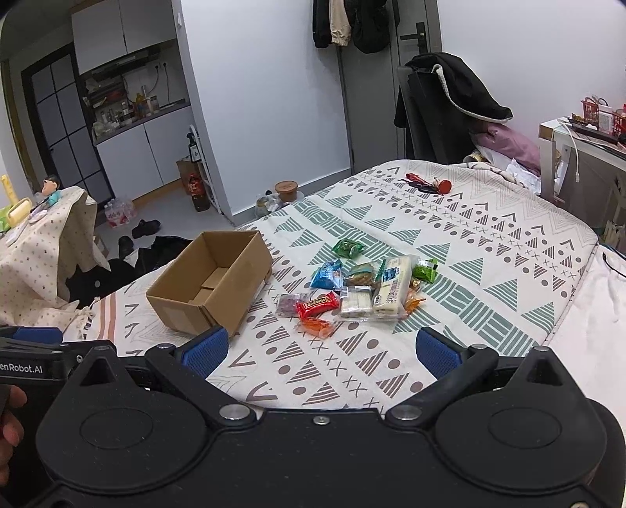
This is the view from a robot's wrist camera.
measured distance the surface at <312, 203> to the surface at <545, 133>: 2 ft
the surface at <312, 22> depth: 4 ft
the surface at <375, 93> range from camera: 5 ft
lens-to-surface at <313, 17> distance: 4 ft
